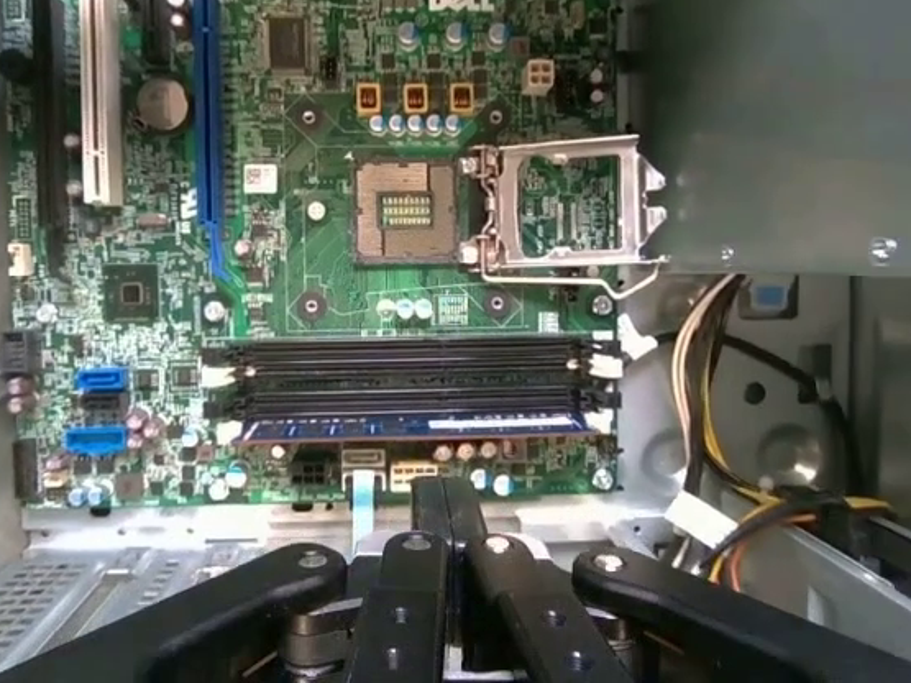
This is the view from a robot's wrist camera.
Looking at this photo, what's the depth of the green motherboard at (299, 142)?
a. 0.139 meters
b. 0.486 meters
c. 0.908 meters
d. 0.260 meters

d

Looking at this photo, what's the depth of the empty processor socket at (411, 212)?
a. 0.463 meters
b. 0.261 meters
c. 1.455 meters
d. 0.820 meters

b

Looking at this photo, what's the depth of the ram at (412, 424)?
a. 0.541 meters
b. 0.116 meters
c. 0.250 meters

c

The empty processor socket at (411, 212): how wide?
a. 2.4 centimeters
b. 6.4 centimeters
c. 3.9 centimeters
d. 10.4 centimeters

c

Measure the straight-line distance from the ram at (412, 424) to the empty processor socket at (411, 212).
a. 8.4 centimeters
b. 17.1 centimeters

a

